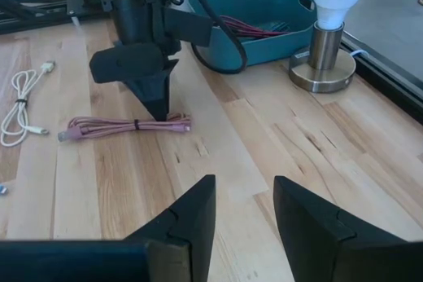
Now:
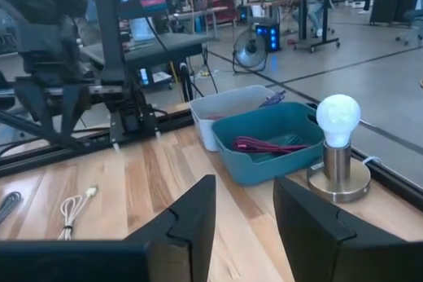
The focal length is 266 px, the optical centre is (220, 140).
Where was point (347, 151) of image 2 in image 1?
[338, 36]
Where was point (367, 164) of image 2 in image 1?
[354, 56]
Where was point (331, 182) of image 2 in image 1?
[314, 72]
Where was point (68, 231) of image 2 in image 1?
[22, 104]
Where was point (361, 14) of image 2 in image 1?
out of view
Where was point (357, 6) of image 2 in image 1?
out of view
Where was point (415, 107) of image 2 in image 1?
[405, 25]
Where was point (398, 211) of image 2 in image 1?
[375, 104]
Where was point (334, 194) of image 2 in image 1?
[315, 83]
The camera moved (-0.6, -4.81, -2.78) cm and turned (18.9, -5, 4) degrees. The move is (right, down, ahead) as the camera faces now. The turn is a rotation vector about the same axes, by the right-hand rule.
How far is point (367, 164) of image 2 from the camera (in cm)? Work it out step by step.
In image 1: (354, 56)
Lens distortion: small
Corrected for the turn = (354, 56) rotated by (-18.9, 5, -4) degrees = (373, 135)
Shift in y = 135 − 164 = -29 px
Pixels from centre = 135 − 140 = -5 px
Depth = (focal length × move down − pixels from centre × move ahead) / shift = (266 × (-4.81) − (-5) × (-2.78)) / (-29) = (-1279.46 − 13.9) / (-29) = -1293.36 / (-29) = 44.6 cm
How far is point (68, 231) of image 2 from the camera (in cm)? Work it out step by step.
In image 1: (22, 104)
Lens distortion: small
Corrected for the turn = (22, 104) rotated by (-18.9, 5, -4) degrees = (54, 205)
Shift in y = 205 − 231 = -26 px
Pixels from centre = 205 − 140 = 65 px
Depth = (focal length × move down − pixels from centre × move ahead) / shift = (266 × (-4.81) − 65 × (-2.78)) / (-26) = (-1279.46 − (-180.7)) / (-26) = -1098.76 / (-26) = 42.3 cm
